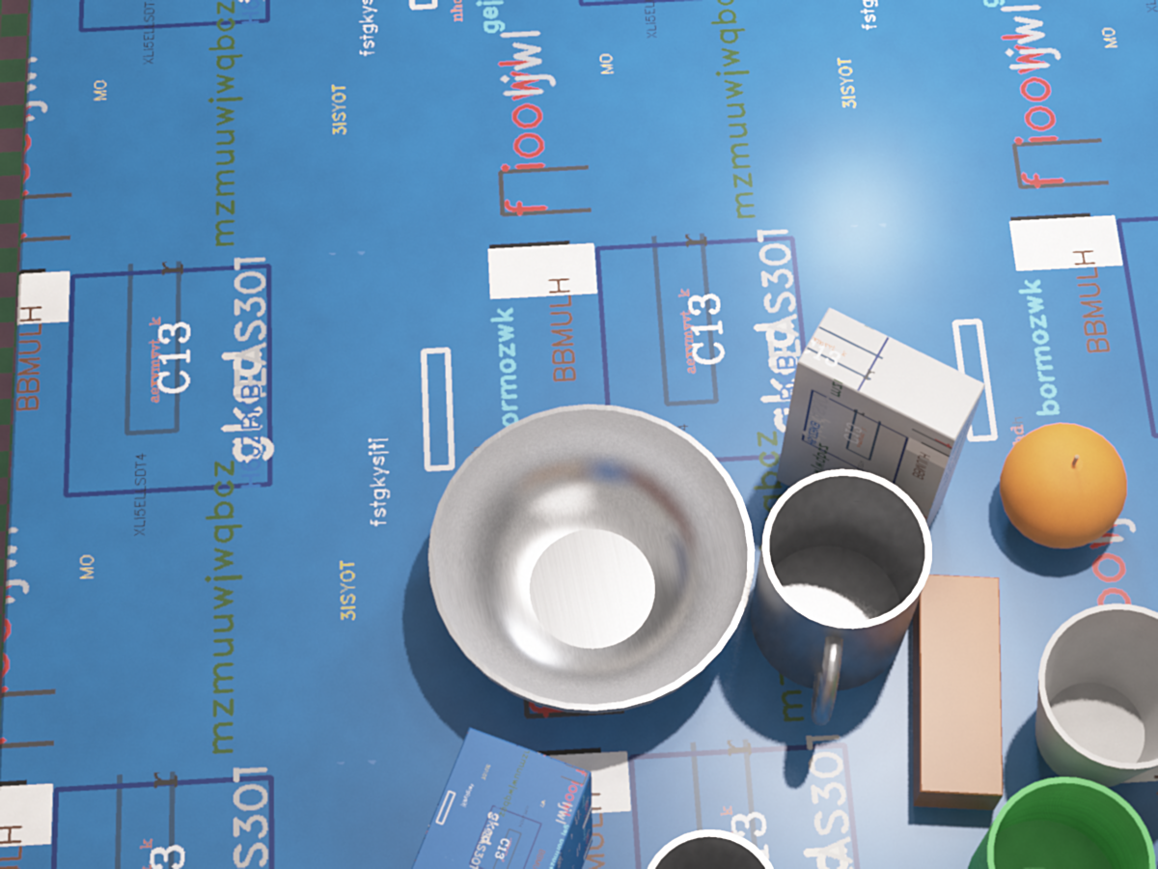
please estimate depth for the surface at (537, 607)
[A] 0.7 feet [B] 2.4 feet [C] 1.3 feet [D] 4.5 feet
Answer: D
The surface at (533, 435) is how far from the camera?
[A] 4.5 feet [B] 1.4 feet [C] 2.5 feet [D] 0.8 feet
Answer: A
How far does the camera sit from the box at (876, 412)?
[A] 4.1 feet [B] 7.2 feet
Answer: A
